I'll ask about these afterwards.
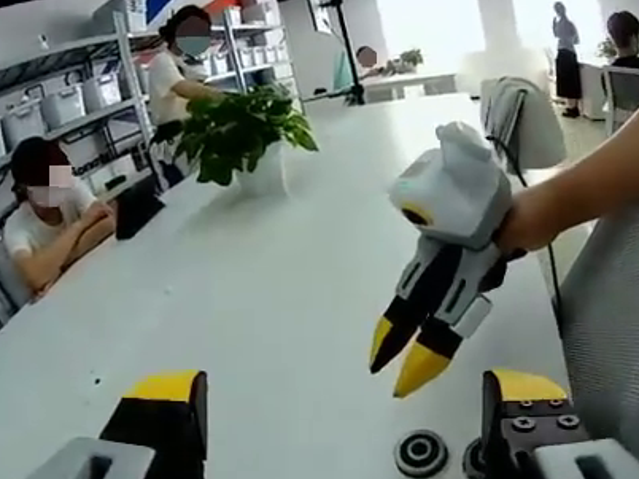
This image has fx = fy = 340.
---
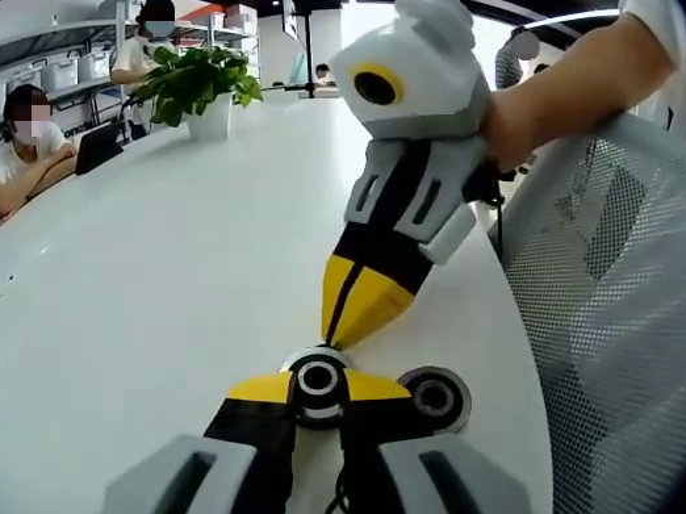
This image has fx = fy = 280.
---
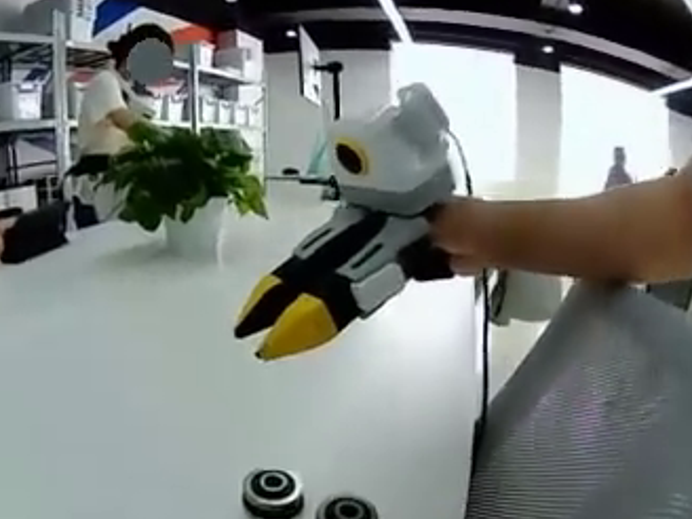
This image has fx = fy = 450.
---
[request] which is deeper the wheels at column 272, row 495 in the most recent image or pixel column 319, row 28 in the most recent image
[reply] pixel column 319, row 28 in the most recent image
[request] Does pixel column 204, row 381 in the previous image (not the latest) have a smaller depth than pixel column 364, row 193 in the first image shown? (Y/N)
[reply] Y
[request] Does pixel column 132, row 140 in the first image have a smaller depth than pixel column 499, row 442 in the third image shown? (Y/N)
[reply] N
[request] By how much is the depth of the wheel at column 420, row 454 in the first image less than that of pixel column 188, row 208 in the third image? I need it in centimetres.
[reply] 68.2 cm
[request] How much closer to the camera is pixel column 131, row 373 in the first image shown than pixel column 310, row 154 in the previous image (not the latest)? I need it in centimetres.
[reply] 8.5 cm
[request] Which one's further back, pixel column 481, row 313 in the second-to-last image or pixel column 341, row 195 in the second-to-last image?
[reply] pixel column 341, row 195 in the second-to-last image
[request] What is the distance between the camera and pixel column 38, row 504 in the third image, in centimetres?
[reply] 22.5 cm
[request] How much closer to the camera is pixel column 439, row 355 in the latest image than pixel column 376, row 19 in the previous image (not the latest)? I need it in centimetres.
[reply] 315.5 cm
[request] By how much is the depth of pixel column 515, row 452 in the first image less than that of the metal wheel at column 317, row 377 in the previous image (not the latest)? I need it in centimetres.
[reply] 6.9 cm
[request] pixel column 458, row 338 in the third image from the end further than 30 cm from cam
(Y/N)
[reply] N
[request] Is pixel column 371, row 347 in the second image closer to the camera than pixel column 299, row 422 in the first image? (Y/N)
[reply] Y
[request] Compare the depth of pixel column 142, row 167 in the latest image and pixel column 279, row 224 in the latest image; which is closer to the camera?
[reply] pixel column 142, row 167 in the latest image
